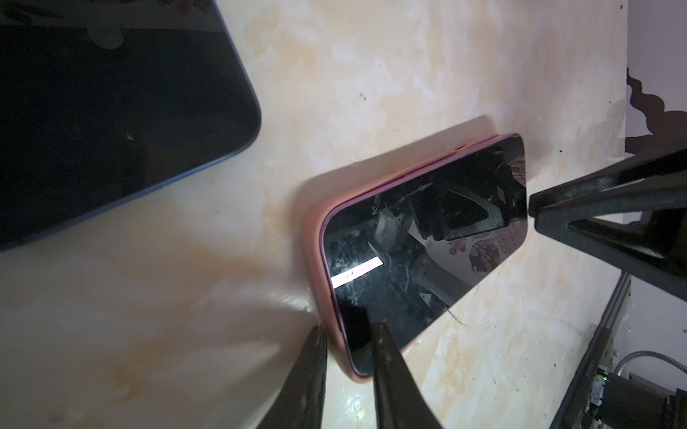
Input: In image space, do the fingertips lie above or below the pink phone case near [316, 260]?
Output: Below
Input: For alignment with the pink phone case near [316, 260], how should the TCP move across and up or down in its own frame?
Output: Left by 1.0 centimetres, then up by 3.2 centimetres
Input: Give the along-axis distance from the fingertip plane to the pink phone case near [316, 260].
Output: ~0.8 centimetres
